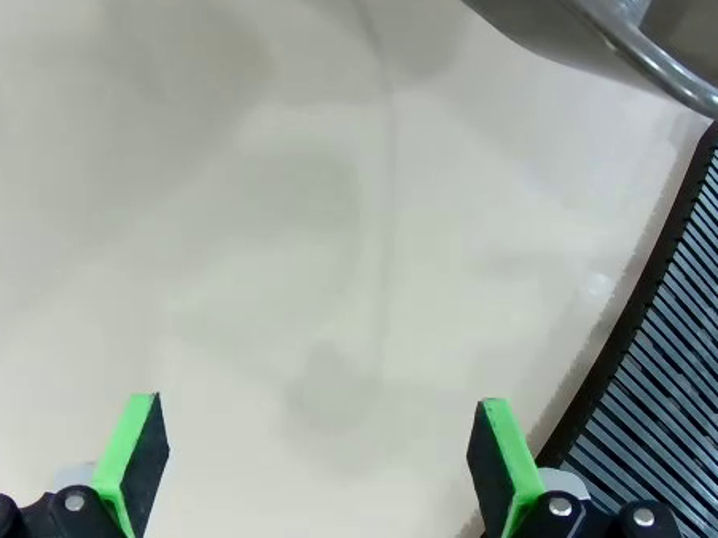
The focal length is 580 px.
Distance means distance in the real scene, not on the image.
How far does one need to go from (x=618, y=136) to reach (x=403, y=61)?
0.143 metres

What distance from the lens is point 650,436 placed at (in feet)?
0.911

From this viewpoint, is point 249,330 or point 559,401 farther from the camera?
point 559,401

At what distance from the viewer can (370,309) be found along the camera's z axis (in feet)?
0.896

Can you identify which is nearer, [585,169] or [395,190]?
[395,190]

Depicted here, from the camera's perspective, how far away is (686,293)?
294 millimetres

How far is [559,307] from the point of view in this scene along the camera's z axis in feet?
0.975

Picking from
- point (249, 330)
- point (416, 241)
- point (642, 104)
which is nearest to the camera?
point (249, 330)

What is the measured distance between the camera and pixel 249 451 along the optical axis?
25.2 cm

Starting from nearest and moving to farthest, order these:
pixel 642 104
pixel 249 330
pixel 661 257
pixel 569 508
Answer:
pixel 569 508 < pixel 249 330 < pixel 661 257 < pixel 642 104

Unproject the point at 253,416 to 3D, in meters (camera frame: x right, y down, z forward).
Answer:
(-0.048, 0.068, 0.254)

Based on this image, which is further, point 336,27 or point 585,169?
point 585,169

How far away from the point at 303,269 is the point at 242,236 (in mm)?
33

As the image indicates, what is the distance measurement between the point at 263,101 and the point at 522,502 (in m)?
0.227

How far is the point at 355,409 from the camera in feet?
0.872

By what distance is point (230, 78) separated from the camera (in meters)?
0.271

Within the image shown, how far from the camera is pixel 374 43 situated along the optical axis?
0.291 metres

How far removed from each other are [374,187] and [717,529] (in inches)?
11.90

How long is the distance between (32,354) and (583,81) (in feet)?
1.119

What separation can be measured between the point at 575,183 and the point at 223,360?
0.214 m

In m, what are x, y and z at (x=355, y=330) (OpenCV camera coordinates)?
(-0.001, 0.029, 0.270)

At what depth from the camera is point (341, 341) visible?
26.8 cm

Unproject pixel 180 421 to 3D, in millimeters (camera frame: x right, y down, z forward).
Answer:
(-81, 70, 246)
